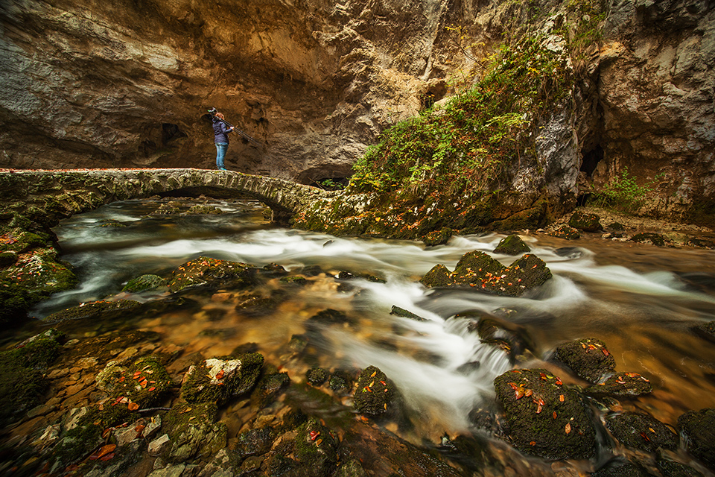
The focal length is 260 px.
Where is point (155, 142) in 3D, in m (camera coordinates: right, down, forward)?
(-9.52, -4.51, 12.05)

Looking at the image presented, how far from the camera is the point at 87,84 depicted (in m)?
9.45

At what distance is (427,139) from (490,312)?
5.13 m

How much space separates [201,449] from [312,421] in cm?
63

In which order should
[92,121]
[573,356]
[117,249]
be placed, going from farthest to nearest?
[92,121]
[117,249]
[573,356]

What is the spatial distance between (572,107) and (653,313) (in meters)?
5.97

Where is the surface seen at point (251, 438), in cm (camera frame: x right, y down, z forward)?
(-64, 121, 155)

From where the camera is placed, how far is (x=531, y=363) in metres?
2.27

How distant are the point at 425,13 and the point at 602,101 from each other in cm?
661

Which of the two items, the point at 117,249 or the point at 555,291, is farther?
the point at 117,249

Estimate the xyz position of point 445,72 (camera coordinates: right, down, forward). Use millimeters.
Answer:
(3318, -6283, 9703)

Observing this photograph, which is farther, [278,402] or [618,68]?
[618,68]

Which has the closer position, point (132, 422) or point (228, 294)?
point (132, 422)

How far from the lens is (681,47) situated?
598 cm

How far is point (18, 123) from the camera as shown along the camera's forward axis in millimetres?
9359

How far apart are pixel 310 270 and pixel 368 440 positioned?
10.8 ft

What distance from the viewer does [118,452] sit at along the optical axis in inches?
55.5

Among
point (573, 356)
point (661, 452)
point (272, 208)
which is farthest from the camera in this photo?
point (272, 208)

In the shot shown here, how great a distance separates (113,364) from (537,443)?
3.09 m

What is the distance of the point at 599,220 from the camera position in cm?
702

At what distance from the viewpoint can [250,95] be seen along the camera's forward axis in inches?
440

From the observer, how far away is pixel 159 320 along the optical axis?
9.20 feet

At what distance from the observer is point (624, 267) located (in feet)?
14.8
